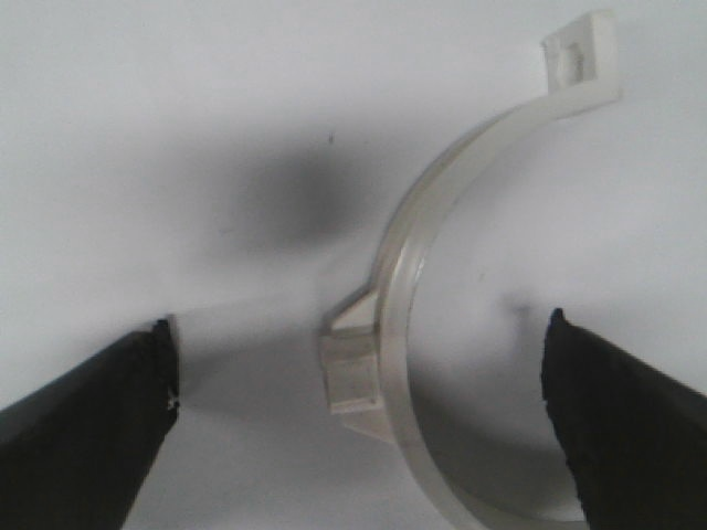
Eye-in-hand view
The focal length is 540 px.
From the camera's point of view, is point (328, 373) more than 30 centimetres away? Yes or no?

No.

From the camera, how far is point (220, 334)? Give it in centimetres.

Approximately 13.2 centimetres.

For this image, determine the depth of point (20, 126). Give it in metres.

Approximately 0.123 metres.

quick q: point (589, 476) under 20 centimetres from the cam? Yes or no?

Yes.

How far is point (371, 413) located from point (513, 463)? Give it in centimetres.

Approximately 4.6 centimetres.

